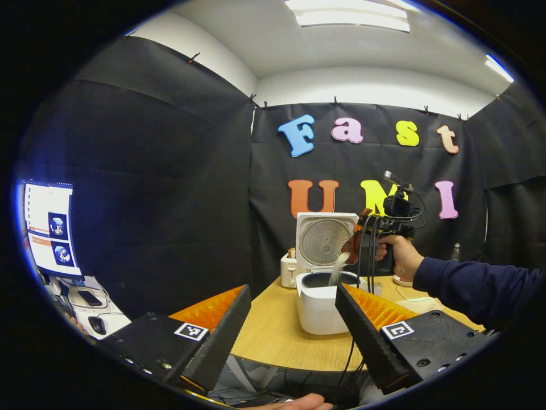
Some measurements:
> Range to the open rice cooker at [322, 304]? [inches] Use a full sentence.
The open rice cooker at [322, 304] lies at roughly 14.0 inches from the camera.
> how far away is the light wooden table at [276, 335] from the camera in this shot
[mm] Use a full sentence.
The estimated depth of the light wooden table at [276, 335] from the camera is 390 millimetres.
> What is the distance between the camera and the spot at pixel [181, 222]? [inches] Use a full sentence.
From where the picture was taken, the spot at pixel [181, 222] is about 29.5 inches away.
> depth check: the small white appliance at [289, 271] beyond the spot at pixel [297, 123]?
no
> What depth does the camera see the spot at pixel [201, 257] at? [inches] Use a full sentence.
In camera coordinates, the spot at pixel [201, 257] has a depth of 32.6 inches.
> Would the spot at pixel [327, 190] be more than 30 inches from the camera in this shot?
yes
